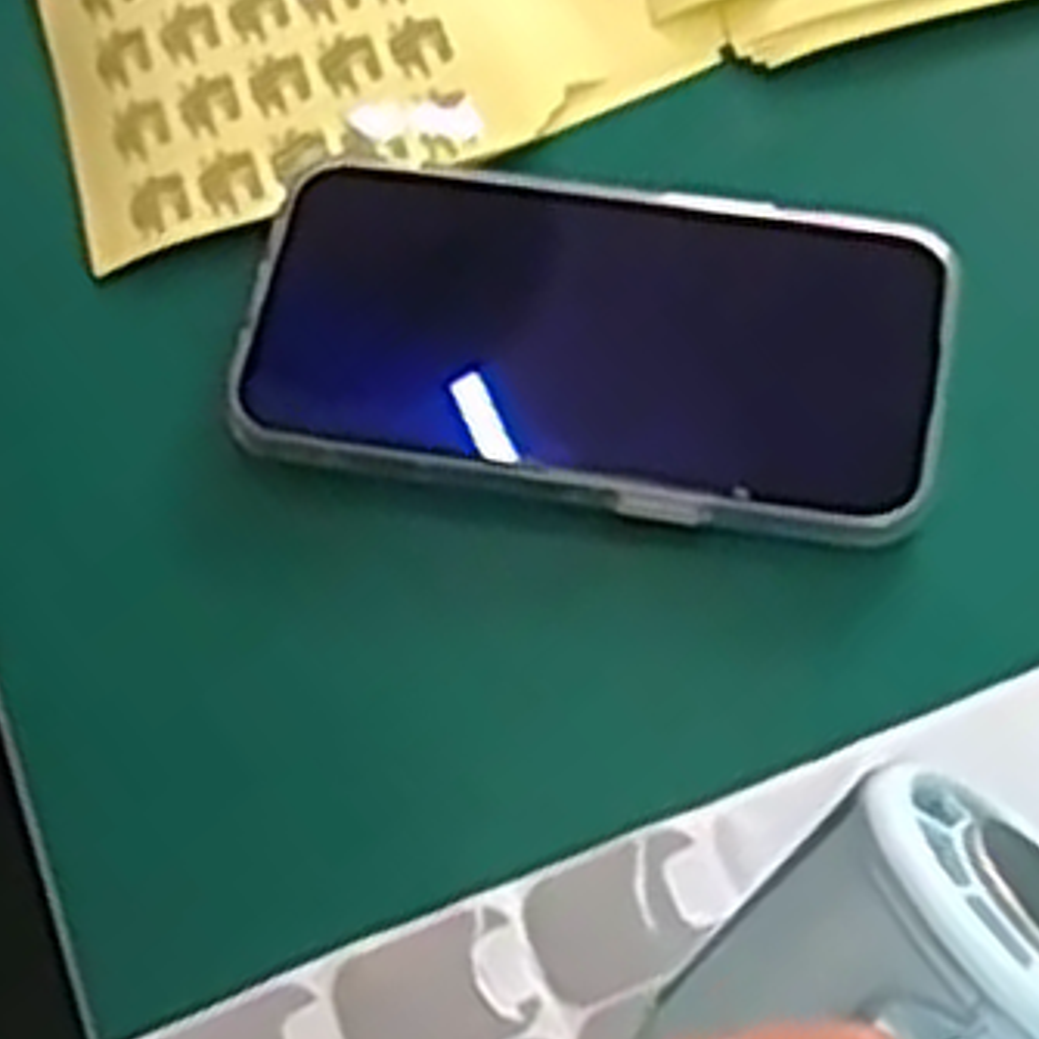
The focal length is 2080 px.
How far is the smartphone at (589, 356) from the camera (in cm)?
44.4
